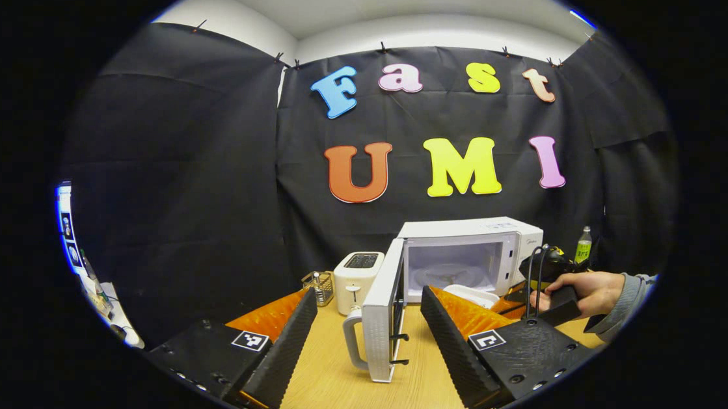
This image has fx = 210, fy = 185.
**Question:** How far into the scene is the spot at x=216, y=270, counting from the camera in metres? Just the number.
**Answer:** 0.632

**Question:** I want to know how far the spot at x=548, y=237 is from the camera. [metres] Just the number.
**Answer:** 0.679

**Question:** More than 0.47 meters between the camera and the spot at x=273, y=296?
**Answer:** Yes.

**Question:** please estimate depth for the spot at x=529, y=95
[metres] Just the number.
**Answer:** 0.691

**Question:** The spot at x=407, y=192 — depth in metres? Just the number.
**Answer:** 0.874

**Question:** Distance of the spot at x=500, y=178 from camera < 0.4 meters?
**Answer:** No.

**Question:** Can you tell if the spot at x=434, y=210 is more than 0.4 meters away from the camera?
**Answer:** Yes.

